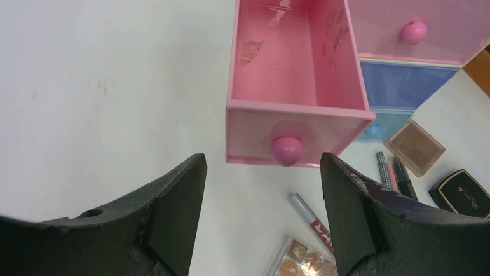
How far is the pulled-out pink drawer seen at <292, 60> laterally from where the fingertips are in centimetres? right: 2.5 cm
how far in front of the tool tip is the tube seen at <314, 222>, along the approach
Report lengths in centimetres. ~3.6 cm
Forward gap along the gripper's axis between gripper tips and the pulled-out pink drawer seen at <292, 60> in centimetres? ~11.3 cm
Euclidean distance, fingertips → the palette seen at <304, 264> in centimetres? ~21.5 cm
Is the tube seen at <314, 222> left or right of the robot hand? right
